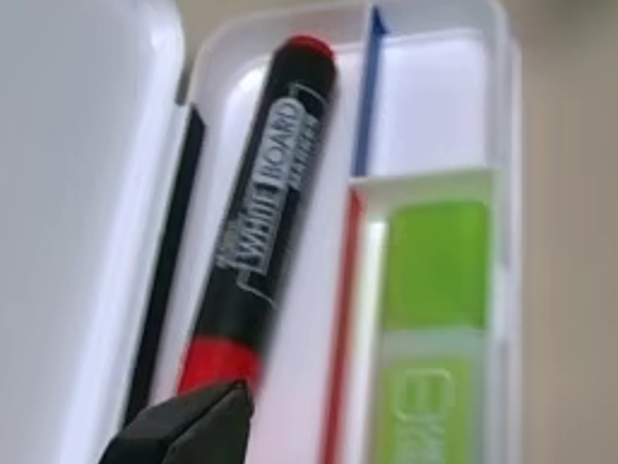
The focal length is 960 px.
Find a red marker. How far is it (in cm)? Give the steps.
Location: (234, 325)
Endpoints: (229, 210), (296, 228)
Apparent size = sqrt((296 - 229)**2 + (228 - 210)**2) = 69 px
Real size ~ 1.6 cm
Depth = focal length * real size / apparent size = 960 * 1.6 / 69 = 22.3 cm
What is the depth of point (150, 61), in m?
0.25
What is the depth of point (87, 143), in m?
0.22
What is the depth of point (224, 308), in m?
0.21
